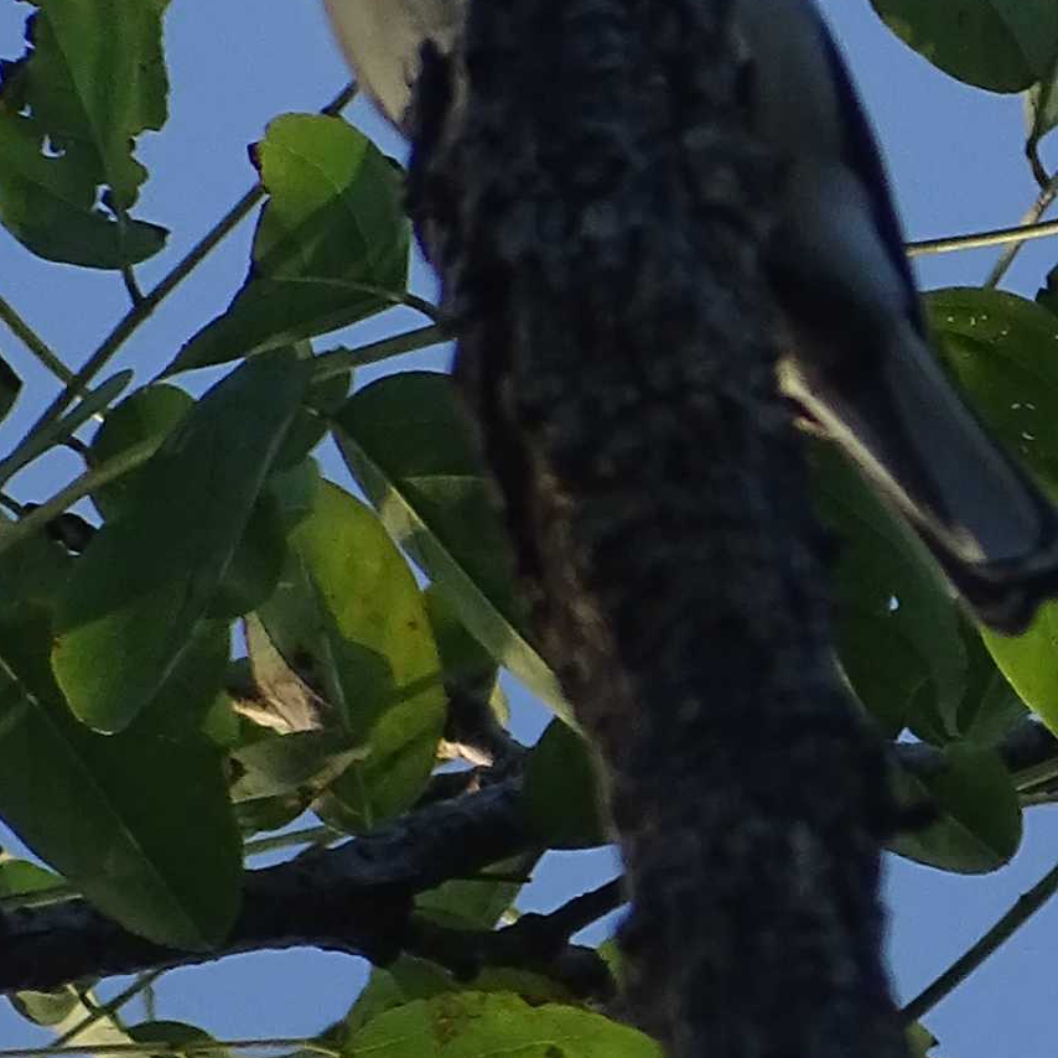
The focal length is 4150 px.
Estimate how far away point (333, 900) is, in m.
0.40
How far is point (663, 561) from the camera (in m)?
0.30
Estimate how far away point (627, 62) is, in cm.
33.5
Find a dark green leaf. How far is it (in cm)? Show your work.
Pixel: (170, 544)
Opposite edges: (76, 711), (276, 356)
Size in the image = √((276 - 76)² + (711 - 356)²) = 407 px
True size ≈ 3.6 cm
Depth = focal length × true size / size in the image = 4150 × 3.6 / 407 = 36.7 cm
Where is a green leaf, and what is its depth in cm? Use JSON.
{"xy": [73, 92], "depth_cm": 41.3}
